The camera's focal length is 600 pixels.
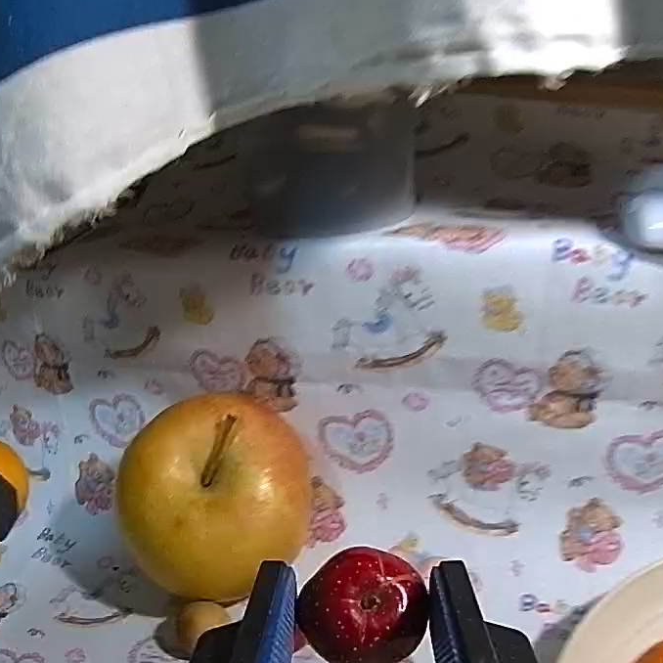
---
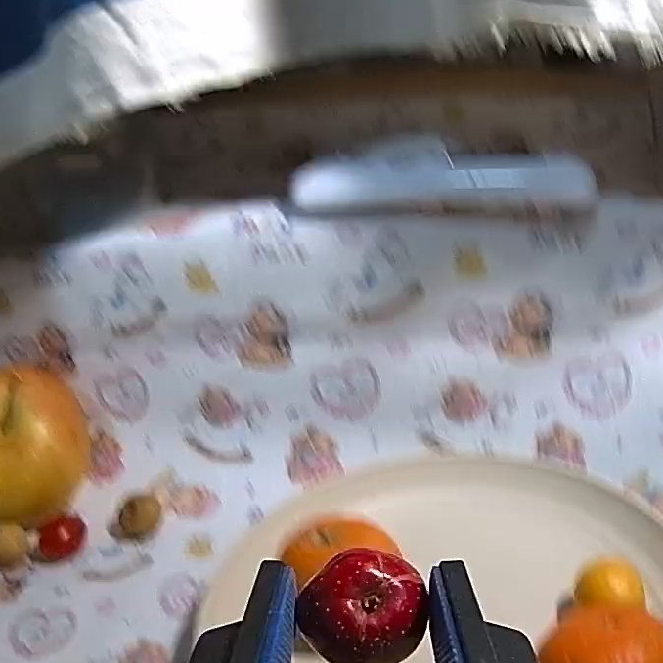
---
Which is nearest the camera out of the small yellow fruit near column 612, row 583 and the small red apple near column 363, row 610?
Closer: the small red apple
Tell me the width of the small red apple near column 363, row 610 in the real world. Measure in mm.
I'd put it at 27 millimeters.
